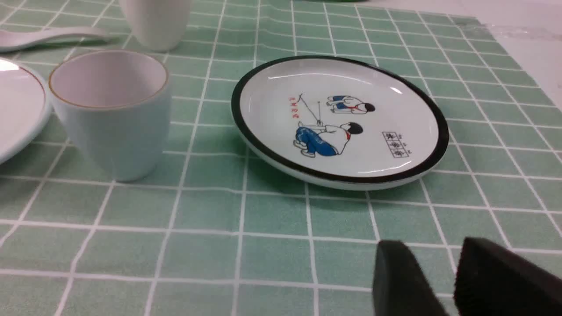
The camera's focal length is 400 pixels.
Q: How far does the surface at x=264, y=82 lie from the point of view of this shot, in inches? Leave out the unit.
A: 15.5
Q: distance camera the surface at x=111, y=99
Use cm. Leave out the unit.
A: 30.0
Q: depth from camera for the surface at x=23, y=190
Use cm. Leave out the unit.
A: 28.1
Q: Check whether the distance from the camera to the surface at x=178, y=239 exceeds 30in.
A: no
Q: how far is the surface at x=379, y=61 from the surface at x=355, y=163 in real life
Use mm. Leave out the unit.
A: 205
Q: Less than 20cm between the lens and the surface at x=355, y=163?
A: no
